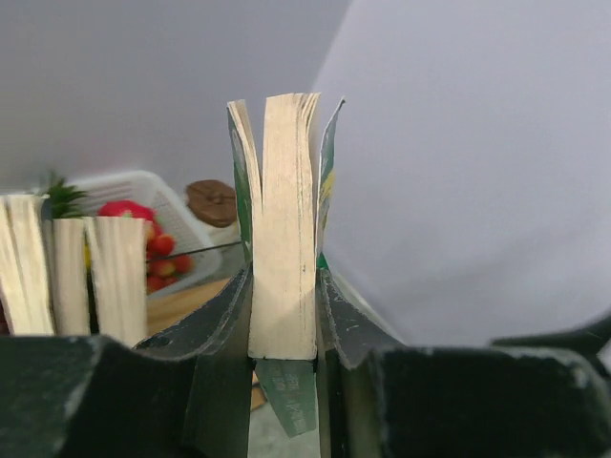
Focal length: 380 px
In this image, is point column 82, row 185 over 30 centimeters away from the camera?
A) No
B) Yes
B
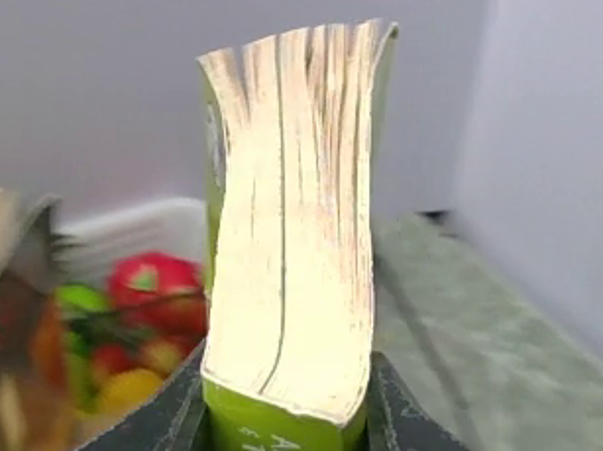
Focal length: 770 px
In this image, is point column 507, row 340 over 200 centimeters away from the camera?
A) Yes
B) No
B
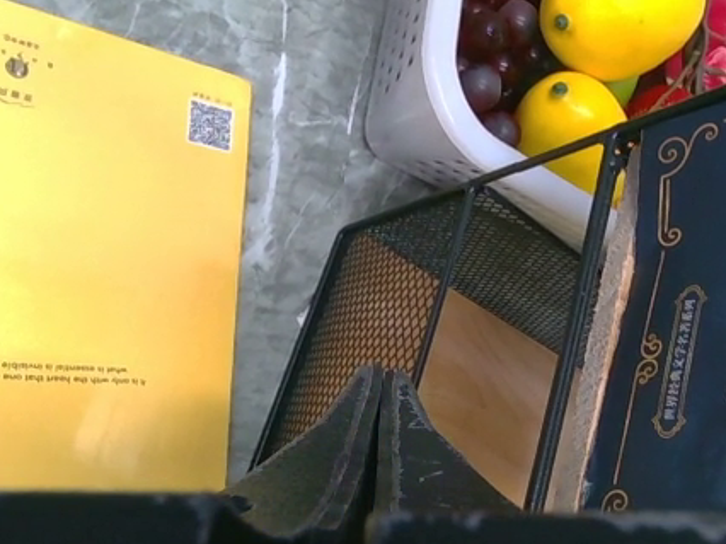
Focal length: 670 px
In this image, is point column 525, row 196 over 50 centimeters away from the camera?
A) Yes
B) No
B
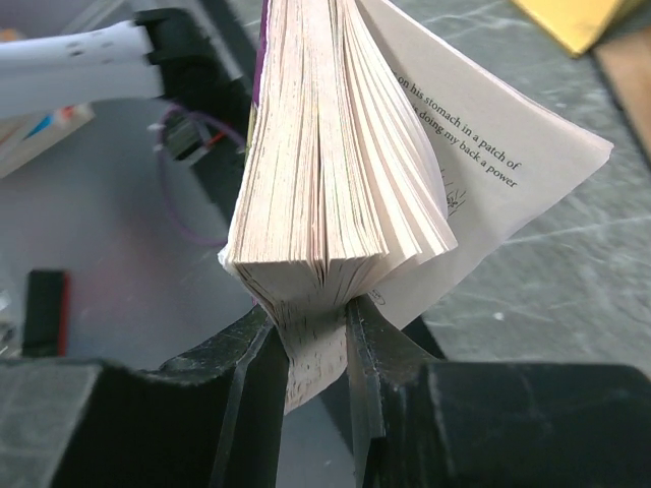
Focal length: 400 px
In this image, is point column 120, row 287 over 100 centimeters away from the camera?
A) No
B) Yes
A
